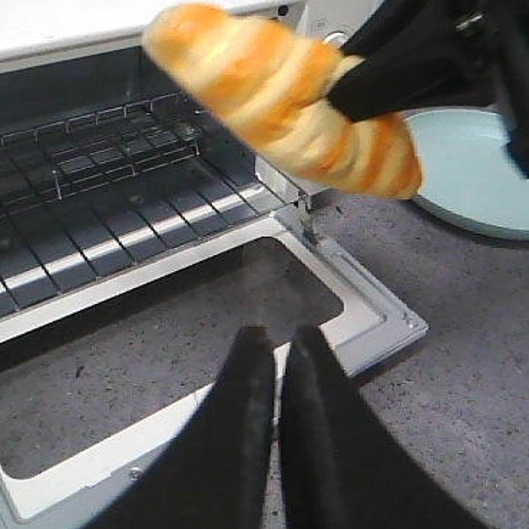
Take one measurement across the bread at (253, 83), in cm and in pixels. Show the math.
Physical size ~ 14.3 cm
Edge pixels: (144, 31), (420, 162)
Size in pixels = sqrt((420 - 144)**2 + (162 - 31)**2) = 306 px
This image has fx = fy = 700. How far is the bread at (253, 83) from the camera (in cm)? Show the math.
Depth = focal length * physical size / size in pixels = 700 * 14.3 / 306 = 32.7 cm
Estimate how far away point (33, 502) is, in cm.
33.0
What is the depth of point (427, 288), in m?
0.530
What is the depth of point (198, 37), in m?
0.300
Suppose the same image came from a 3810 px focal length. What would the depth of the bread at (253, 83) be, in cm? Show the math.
Depth = focal length * physical size / size in pixels = 3810 * 14.3 / 306 = 178.0 cm
